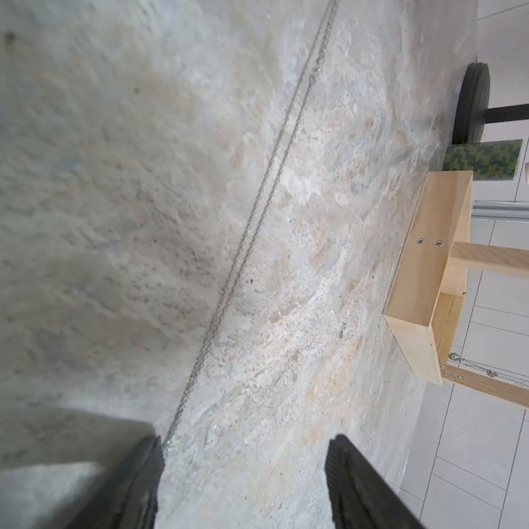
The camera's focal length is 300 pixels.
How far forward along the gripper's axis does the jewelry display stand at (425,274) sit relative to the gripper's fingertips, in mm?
Around 179 mm.
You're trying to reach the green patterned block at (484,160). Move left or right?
Right.
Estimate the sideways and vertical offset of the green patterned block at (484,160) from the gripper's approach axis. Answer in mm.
268 mm right, 49 mm up.
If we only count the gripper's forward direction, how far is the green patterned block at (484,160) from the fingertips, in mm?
Around 285 mm.
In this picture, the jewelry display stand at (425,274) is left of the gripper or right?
Right.
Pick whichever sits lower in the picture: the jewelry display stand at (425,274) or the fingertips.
The fingertips.
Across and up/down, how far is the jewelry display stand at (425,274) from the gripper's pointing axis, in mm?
165 mm right, 31 mm down.
